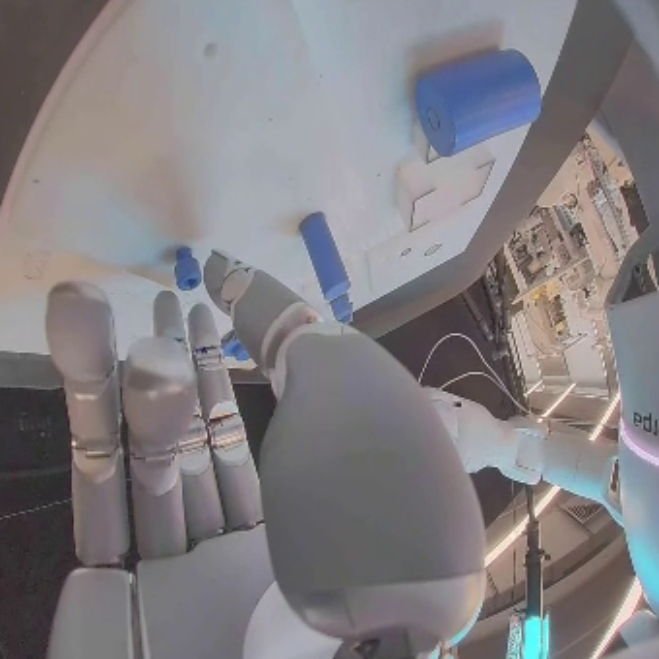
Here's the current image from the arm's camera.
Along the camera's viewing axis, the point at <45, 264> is eighty-one millimetres out.
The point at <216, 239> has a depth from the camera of one hundred forty-seven millimetres.
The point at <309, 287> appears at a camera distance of two hundred sixty millimetres.
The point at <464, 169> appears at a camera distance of one hundred sixty-two millimetres.
